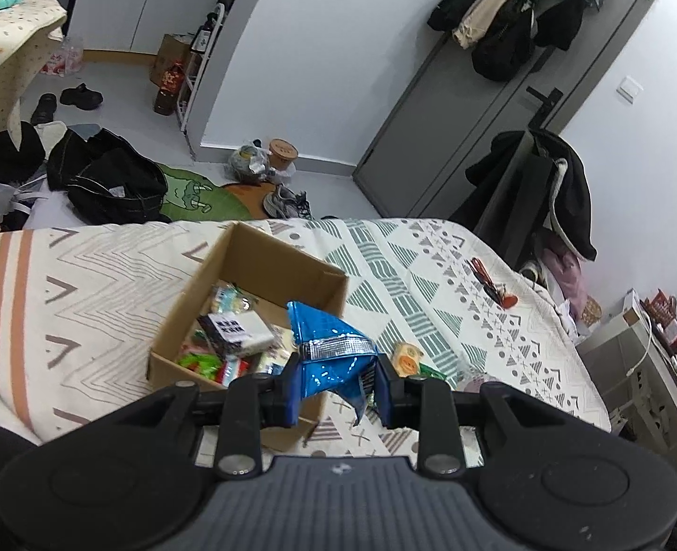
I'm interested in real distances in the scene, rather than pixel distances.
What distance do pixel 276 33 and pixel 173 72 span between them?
61.1 cm

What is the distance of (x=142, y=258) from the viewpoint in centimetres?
39.0

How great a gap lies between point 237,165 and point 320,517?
4.674 ft

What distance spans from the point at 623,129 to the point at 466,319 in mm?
1025

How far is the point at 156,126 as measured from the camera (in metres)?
1.375

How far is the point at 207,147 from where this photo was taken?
133.0 cm

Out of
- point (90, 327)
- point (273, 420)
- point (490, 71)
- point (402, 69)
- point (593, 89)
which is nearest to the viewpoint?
point (273, 420)

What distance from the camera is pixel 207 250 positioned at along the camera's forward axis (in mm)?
455

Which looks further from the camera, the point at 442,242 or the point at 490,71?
the point at 490,71

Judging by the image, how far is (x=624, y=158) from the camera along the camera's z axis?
0.890 meters

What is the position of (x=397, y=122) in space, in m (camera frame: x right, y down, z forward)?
(0.302, -0.788, 1.673)

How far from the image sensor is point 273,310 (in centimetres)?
44.4

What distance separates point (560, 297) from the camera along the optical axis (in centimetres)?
89.6

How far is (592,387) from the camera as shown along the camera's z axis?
683 mm

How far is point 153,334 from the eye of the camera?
34.0 centimetres

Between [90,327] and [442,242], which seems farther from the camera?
[442,242]

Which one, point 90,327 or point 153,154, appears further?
point 153,154

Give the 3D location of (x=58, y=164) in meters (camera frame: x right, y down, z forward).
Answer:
(-0.810, -0.323, 0.735)

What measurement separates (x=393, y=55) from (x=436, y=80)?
0.802 feet

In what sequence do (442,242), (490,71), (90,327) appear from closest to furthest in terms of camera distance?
1. (90,327)
2. (442,242)
3. (490,71)

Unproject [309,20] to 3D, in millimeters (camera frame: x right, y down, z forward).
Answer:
(-114, -975, 1082)

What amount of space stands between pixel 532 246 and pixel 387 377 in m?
1.110

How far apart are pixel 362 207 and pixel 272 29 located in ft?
3.194
